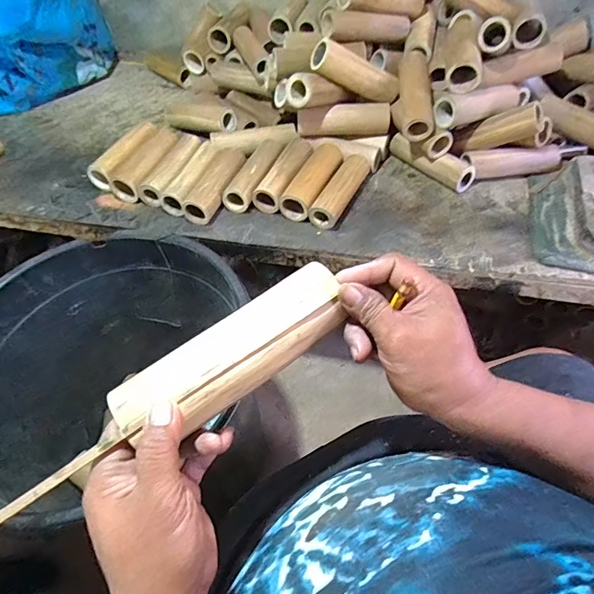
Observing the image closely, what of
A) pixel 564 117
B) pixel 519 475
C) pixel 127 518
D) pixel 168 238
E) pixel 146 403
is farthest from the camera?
pixel 564 117

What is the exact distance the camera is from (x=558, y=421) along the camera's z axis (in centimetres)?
28.1

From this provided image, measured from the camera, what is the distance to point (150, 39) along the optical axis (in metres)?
1.200

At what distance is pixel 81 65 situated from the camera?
1078mm

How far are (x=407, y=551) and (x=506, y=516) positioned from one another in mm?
67

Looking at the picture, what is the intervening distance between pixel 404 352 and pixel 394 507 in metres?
0.101

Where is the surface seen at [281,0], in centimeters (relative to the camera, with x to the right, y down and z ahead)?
(-4.0, -76.4, 107.1)

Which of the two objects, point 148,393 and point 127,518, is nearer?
point 127,518

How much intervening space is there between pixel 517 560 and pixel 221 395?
19.9 centimetres

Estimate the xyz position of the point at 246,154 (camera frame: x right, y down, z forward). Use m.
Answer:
(-0.103, -0.292, 0.847)

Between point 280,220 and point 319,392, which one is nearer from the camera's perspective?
point 280,220

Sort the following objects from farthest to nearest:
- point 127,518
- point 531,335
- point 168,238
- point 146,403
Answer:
point 531,335 > point 168,238 > point 146,403 > point 127,518

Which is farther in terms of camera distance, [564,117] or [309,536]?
[564,117]

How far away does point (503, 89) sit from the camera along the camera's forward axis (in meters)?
0.779

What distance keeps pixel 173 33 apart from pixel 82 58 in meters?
0.270

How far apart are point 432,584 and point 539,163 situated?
2.632 ft

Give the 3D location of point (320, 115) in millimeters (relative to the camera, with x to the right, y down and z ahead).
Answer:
(46, -355, 812)

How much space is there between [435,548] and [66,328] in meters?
0.812

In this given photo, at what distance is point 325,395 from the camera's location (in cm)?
109.4

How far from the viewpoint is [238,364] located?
11.21 inches

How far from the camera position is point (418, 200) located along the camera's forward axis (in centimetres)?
78.9

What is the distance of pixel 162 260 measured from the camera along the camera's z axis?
791 mm

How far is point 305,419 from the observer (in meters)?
1.076
